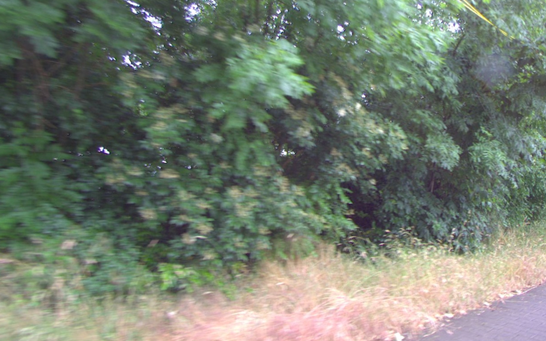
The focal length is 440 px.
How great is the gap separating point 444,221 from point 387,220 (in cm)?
96

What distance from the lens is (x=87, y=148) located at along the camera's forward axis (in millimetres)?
4463

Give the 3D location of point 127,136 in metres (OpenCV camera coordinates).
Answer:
(-1.35, -0.30, 4.29)

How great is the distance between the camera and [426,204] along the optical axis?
7.82 m

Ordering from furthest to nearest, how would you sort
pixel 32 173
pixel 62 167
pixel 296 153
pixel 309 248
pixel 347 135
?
pixel 309 248 → pixel 296 153 → pixel 347 135 → pixel 62 167 → pixel 32 173

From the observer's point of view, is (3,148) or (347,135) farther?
(347,135)

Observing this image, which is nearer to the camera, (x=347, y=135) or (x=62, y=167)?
(x=62, y=167)

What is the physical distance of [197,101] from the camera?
13.5 ft

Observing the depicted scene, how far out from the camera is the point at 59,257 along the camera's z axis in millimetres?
3753

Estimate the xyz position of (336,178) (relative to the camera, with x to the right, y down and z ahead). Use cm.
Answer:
(80, 10, 552)

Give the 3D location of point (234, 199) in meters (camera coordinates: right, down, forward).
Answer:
(-0.40, 0.30, 4.79)

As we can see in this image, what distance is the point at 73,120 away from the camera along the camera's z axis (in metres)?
4.02

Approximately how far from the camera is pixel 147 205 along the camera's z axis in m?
4.28

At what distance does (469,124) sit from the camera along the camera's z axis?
8.03 meters

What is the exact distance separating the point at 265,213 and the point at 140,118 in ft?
5.25

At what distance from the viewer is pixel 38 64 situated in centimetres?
441

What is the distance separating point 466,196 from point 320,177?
3.78m

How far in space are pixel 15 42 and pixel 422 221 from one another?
6.29 metres

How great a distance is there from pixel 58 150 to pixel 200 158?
1322 mm

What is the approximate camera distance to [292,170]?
7342 millimetres

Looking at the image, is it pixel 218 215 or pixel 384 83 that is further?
pixel 218 215

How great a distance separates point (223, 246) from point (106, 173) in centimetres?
127

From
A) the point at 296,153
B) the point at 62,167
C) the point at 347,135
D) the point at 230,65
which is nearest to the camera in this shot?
the point at 230,65
